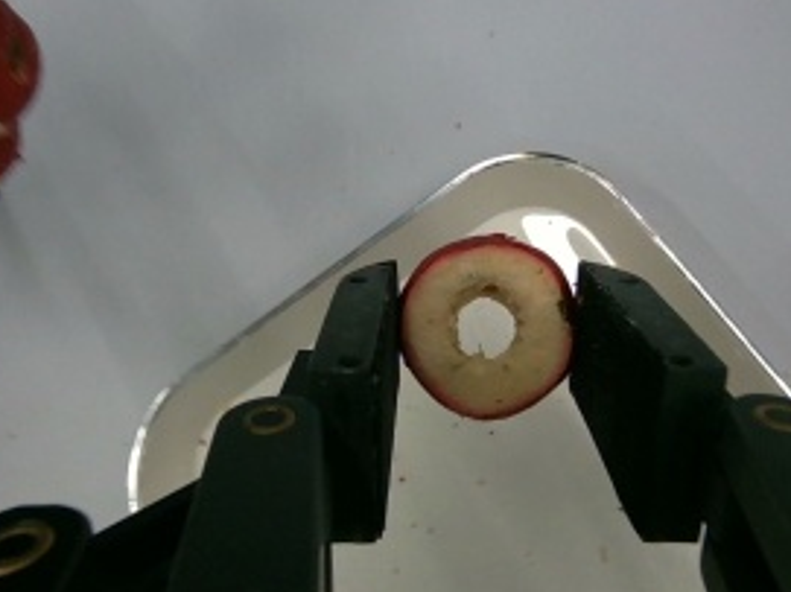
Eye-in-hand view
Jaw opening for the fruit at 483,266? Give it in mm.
23 mm
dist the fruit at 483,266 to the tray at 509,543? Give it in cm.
10.0 cm
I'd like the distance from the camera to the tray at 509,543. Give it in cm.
15.8 cm
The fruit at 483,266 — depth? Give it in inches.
3.4 in
